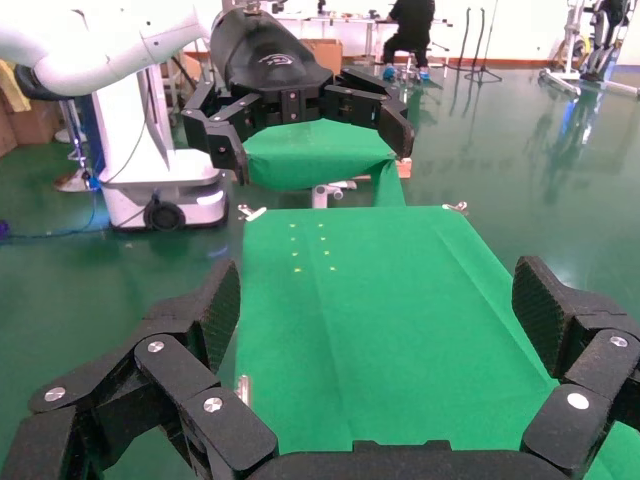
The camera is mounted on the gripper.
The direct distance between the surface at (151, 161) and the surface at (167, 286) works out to 0.57 meters.
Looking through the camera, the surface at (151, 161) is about 1.91 meters away.
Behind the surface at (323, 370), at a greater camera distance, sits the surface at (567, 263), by 1.13 meters.
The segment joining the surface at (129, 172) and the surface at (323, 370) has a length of 1.53 meters.
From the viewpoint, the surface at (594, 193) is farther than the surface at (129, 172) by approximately 0.44 meters.
